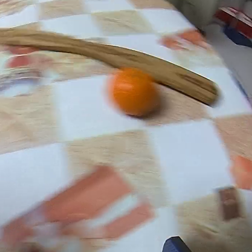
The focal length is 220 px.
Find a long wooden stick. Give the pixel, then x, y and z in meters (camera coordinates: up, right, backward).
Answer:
(73, 47), at (0.084, -0.049, -0.219)

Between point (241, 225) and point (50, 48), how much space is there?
0.797 feet

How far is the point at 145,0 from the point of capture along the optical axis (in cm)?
31.5

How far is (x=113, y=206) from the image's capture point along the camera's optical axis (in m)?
0.144

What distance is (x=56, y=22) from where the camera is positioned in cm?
25.8

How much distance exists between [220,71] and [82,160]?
191mm

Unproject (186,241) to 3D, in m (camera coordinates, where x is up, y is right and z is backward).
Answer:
(-0.077, 0.047, -0.138)

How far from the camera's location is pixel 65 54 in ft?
0.722

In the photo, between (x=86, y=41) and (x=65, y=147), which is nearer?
(x=65, y=147)

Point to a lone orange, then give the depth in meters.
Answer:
(133, 92), 0.167 meters

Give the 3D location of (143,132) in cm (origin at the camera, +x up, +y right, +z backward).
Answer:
(-0.5, 1.4, -18.0)

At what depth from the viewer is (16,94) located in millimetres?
185

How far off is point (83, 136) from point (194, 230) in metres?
0.109

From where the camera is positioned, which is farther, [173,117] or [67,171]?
[173,117]

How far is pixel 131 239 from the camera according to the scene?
13.4 cm

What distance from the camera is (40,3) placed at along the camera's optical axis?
287 millimetres

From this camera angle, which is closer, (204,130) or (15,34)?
(204,130)

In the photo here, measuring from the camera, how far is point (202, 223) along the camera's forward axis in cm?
14.7

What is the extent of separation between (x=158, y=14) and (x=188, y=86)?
0.485 ft
